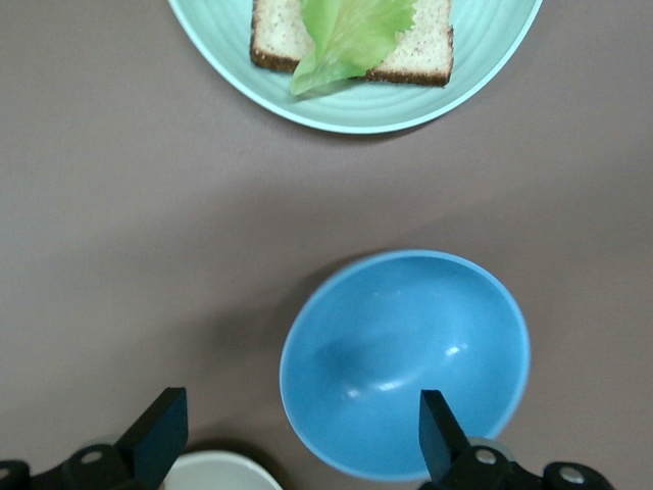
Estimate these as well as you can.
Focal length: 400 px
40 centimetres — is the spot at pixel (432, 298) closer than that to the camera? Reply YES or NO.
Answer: YES
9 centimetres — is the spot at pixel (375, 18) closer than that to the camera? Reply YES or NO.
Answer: NO
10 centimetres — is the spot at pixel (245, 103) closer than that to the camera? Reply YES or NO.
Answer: NO
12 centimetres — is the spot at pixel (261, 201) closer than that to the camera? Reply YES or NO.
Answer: NO
